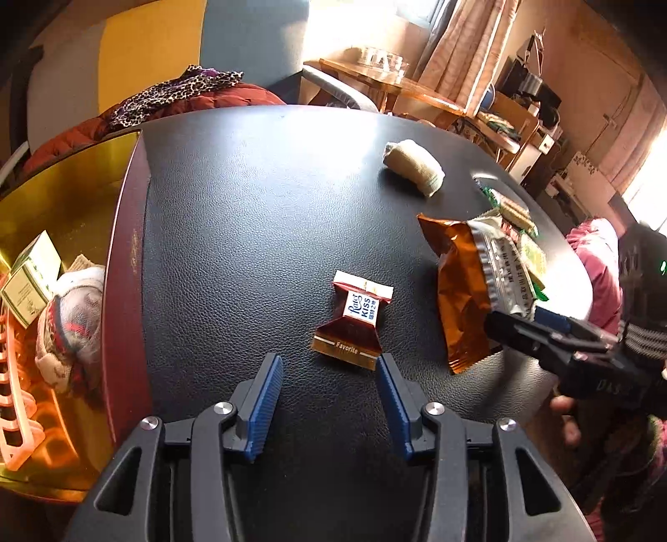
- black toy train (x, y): not in the image
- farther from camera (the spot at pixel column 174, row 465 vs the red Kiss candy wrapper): the red Kiss candy wrapper
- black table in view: Y
